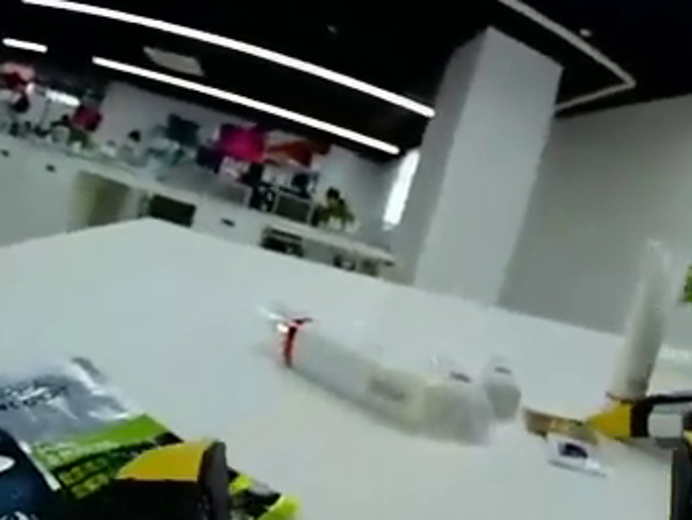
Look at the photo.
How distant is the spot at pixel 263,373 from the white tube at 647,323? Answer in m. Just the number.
0.35
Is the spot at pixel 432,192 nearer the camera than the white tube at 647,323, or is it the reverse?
white tube at 647,323
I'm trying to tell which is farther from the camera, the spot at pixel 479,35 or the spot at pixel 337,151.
spot at pixel 337,151
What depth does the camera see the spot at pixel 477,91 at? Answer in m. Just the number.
2.87
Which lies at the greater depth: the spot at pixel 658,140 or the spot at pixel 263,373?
spot at pixel 658,140
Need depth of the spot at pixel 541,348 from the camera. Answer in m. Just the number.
0.71
